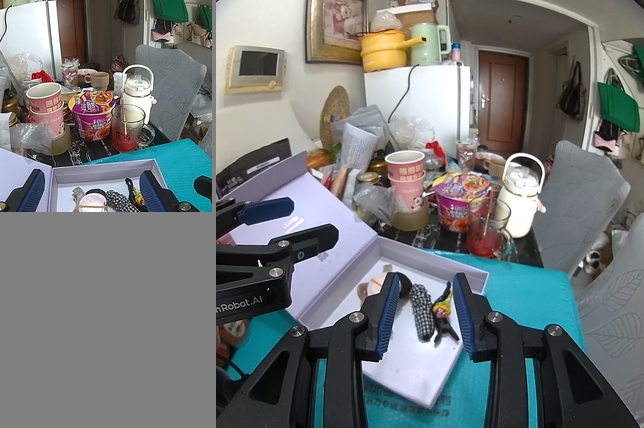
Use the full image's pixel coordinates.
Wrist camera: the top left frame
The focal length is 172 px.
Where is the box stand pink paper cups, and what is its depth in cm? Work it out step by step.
Pixel: (46, 108)
Edges: (29, 112), (63, 109)
Apparent size = √((63 − 29)² + (112 − 109)²) = 34 px
Real size ≈ 8.2 cm
Distance from the camera = focal length × real size ÷ apparent size = 172 × 8.2 ÷ 34 = 41.5 cm
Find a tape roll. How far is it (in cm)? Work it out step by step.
Pixel: (61, 143)
Edges: (55, 155), (69, 125)
Apparent size = √((69 − 55)² + (155 − 125)²) = 33 px
Real size ≈ 9.1 cm
Distance from the camera = focal length × real size ÷ apparent size = 172 × 9.1 ÷ 33 = 47.4 cm
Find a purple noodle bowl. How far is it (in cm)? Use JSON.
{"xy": [93, 117], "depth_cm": 43.5}
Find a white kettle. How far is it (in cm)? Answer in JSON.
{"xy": [137, 94], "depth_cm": 45.9}
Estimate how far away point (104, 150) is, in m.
0.466
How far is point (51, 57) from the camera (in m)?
0.856
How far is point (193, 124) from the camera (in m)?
1.445
